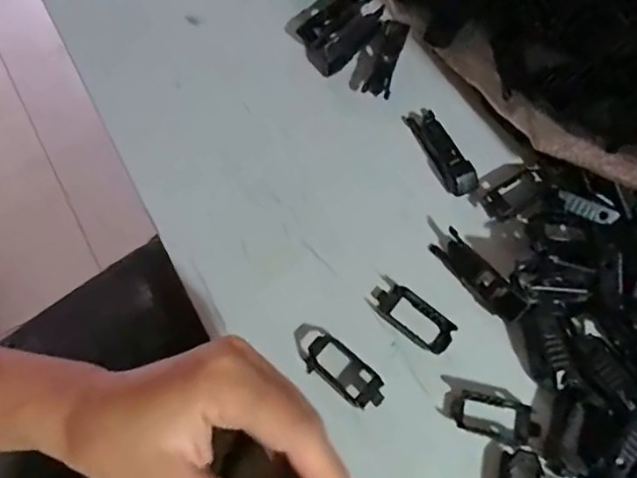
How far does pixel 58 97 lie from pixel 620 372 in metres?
1.144

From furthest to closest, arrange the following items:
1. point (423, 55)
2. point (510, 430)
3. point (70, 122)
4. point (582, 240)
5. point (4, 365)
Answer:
1. point (70, 122)
2. point (423, 55)
3. point (582, 240)
4. point (510, 430)
5. point (4, 365)

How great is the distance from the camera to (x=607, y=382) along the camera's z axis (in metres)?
0.326

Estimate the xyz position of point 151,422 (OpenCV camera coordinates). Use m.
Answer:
(-0.065, 0.071, 0.221)

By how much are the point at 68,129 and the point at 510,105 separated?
1003mm

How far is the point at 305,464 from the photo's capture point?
20.9cm

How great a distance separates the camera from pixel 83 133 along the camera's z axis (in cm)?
117.7

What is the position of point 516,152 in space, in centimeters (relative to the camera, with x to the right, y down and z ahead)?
(13.9, -6.1, 40.0)

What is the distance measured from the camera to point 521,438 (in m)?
0.326

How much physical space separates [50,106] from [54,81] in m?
0.055

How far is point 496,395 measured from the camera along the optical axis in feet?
1.086

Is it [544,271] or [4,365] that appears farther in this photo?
[544,271]

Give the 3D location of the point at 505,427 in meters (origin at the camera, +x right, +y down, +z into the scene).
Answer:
(0.108, 0.109, 0.328)

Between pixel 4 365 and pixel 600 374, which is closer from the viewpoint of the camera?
pixel 4 365

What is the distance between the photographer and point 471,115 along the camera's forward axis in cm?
40.7

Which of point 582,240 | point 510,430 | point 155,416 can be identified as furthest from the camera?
point 582,240

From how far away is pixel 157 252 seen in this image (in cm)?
49.6

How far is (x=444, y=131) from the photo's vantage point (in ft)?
1.275

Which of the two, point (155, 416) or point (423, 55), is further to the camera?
point (423, 55)

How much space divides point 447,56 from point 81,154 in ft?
3.124

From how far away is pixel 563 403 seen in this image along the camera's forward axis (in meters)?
0.330

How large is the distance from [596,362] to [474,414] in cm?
7.7

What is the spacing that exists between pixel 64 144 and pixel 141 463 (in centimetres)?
106.2
